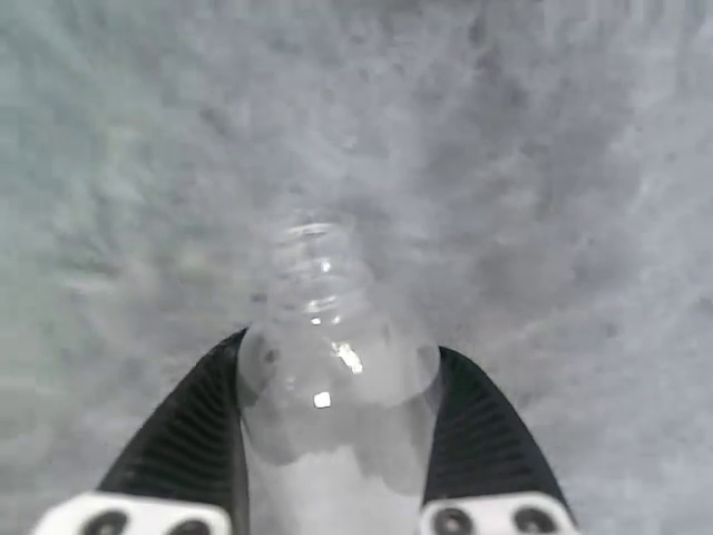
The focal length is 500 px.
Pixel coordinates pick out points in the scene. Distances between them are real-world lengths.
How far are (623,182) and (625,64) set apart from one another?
0.104 feet

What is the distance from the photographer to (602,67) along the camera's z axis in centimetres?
13.2

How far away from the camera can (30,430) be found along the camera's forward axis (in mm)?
121

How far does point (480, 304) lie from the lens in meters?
0.145

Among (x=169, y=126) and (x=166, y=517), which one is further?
(x=169, y=126)

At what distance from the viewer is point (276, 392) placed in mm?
121

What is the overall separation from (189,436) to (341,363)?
0.040 metres

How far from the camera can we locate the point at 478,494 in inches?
3.26

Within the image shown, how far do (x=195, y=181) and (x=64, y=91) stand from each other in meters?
0.030

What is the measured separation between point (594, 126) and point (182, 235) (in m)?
0.111

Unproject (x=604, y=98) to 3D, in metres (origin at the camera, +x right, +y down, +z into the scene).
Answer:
(0.063, -0.045, 0.135)

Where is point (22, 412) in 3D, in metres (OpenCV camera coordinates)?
(-0.082, 0.034, 0.120)

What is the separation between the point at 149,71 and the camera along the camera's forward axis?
0.104 meters

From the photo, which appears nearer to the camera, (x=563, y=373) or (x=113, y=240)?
(x=113, y=240)

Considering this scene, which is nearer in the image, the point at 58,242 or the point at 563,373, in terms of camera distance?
the point at 58,242

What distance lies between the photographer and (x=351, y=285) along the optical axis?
12.3 centimetres

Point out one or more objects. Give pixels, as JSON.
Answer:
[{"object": "uncapped clear bottle", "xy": [316, 279]}]

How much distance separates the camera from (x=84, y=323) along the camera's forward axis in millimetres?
117
